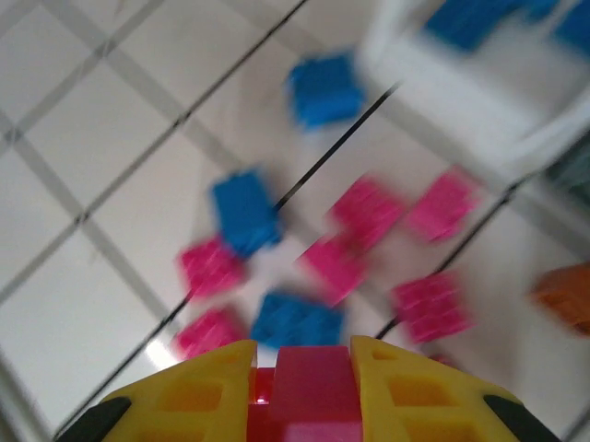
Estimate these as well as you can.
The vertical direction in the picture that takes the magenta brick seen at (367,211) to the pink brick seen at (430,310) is down.
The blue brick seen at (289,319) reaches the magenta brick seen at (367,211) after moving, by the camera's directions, 43 mm right, 60 mm up and 6 mm forward.
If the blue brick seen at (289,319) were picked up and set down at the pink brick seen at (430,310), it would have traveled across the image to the right.
